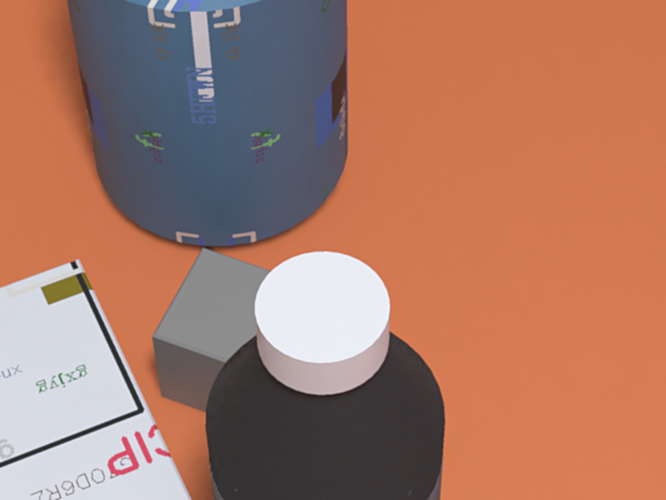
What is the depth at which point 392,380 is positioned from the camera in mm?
444

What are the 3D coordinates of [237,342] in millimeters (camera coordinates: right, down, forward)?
(-28, 27, 564)

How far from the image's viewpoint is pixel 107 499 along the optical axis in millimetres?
511

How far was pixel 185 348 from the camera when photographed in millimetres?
564

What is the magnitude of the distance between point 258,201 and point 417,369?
0.159 meters

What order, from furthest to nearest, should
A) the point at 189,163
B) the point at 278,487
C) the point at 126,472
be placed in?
the point at 189,163, the point at 126,472, the point at 278,487

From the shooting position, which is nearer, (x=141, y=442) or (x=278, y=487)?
(x=278, y=487)

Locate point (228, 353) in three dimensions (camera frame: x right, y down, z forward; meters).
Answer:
(-0.030, 0.030, 0.562)

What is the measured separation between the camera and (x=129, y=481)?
514 millimetres

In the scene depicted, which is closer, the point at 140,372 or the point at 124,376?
the point at 124,376

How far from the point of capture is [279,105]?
0.575m

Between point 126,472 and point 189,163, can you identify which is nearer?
point 126,472

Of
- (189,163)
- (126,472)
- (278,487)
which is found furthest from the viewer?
(189,163)

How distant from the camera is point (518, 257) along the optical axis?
624mm

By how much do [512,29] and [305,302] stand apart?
27.9 centimetres

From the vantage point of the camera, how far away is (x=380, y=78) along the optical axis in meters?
0.671

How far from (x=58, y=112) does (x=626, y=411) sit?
221 mm

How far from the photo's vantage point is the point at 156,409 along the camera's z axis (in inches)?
23.30

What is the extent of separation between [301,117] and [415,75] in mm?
96

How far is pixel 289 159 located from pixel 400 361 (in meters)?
0.160

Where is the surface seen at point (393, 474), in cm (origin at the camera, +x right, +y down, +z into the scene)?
(1.4, 5.2, 44.9)

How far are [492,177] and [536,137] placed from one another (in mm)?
23

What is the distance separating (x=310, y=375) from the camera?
1.391 feet
